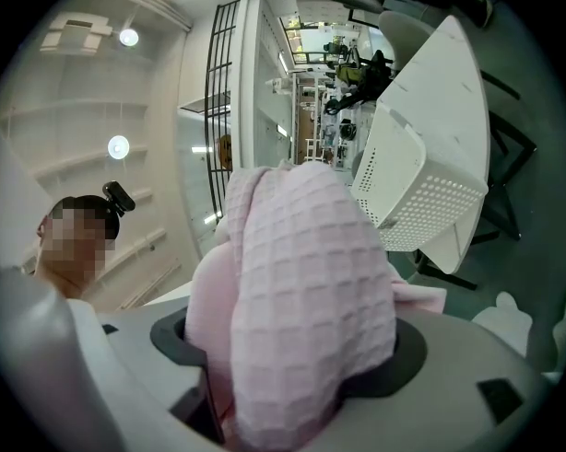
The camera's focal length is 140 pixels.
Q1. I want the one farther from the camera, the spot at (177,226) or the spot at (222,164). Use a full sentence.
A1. Comparing how far the spot at (177,226) and the spot at (222,164) are from the camera, the farther is the spot at (177,226).

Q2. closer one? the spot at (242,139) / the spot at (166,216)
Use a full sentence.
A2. Of the spot at (242,139) and the spot at (166,216), the lower depth value goes to the spot at (242,139).

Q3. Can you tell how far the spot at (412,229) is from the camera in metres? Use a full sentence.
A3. The spot at (412,229) is at a depth of 0.26m.

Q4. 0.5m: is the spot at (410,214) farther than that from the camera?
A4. No

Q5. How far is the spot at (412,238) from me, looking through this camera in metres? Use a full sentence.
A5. From the viewpoint of this photo, the spot at (412,238) is 0.30m away.

